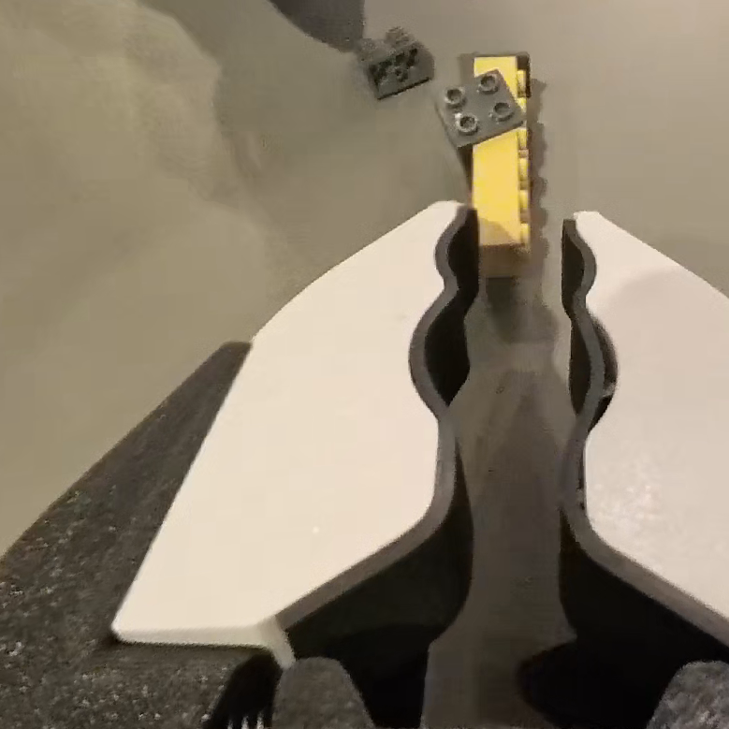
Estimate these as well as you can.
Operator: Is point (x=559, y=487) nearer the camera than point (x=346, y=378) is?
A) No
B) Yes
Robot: A
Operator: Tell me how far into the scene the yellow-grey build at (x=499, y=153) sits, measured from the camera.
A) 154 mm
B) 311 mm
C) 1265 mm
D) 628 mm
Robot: A
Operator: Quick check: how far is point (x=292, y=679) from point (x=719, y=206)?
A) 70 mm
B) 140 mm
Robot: B
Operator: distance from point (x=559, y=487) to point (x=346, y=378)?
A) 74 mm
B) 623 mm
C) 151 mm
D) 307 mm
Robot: A
